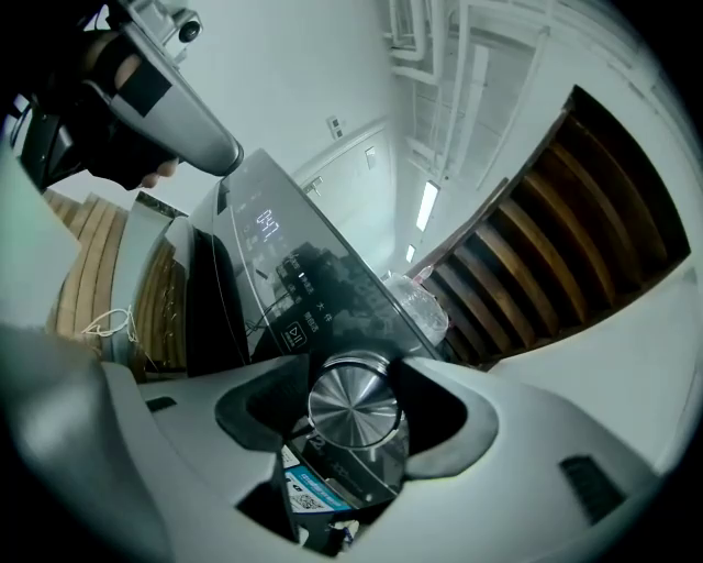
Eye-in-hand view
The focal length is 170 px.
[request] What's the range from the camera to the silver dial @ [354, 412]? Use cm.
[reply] Approximately 7.9 cm
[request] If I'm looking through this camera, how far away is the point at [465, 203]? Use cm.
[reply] Approximately 174.3 cm
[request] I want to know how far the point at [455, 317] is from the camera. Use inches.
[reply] Approximately 63.5 in
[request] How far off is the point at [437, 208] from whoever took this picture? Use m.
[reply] Approximately 2.373 m
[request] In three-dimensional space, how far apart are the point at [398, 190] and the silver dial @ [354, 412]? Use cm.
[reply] Approximately 285.4 cm
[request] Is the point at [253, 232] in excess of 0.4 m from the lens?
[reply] No
